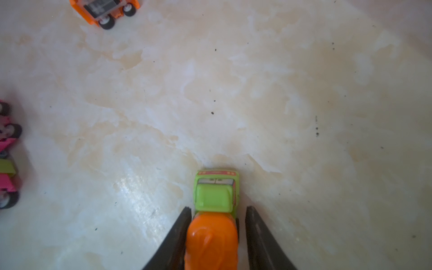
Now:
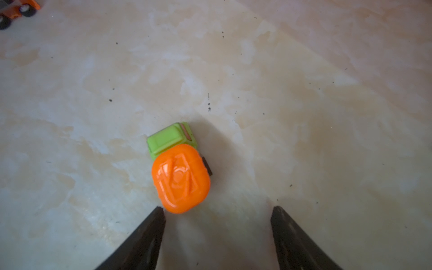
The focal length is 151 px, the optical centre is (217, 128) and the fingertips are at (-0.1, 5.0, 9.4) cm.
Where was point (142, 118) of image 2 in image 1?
[245, 136]
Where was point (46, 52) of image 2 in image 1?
[149, 55]
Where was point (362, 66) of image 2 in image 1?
out of view
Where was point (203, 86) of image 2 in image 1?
[310, 106]
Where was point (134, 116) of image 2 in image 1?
[237, 132]
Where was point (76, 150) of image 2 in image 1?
[182, 160]
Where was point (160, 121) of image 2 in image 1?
[264, 142]
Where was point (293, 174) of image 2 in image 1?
[416, 222]
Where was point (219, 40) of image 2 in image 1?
[328, 52]
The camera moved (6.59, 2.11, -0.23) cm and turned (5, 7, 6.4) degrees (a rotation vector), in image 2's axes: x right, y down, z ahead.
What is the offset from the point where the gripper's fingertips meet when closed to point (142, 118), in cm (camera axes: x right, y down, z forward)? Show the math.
In image 1: (245, 136)
Lens distortion: small
With the camera's turn undone = (245, 136) rotated by (-5, -7, -6.4) degrees = (228, 147)
Disparity in x = 228 - 142 = 86 px
Pixels from centre = 228 - 217 = 11 px
Depth = (focal length * move right - pixels from centre * move ahead) / disparity = (151 * 6.59 - 11 * (-0.23)) / 86 = (995.09 - (-2.53)) / 86 = 997.62 / 86 = 11.6 cm
Right of the camera = (x - centre x) * depth / focal length = (142 - 217) * 11.6 / 151 = -5.8 cm
Down from the camera = (y - centre y) * depth / focal length = (118 - 128) * 11.6 / 151 = -0.8 cm
Offset = (right, down, depth) - fingertips = (-5.8, -0.8, 11.6) - (-0.1, 5.0, 9.4) = (-5.7, -5.8, 2.2) cm
Between the fingers? no
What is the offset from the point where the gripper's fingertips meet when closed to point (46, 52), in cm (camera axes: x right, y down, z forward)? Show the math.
In image 1: (149, 55)
Lens distortion: small
With the camera's turn undone = (149, 55) rotated by (-5, -7, -6.4) degrees = (121, 76)
Disparity in x = 121 - 46 = 75 px
Pixels from centre = 121 - 217 = -96 px
Depth = (focal length * move right - pixels from centre * move ahead) / disparity = (151 * 6.59 - (-96) * (-0.23)) / 75 = (995.09 - 22.08) / 75 = 973.01 / 75 = 13.0 cm
Right of the camera ≈ -14.8 cm
Down from the camera ≈ -6.1 cm
Offset = (right, down, depth) - fingertips = (-14.8, -6.1, 13.0) - (-0.1, 5.0, 9.4) = (-14.7, -11.1, 3.6) cm
Between the fingers? no
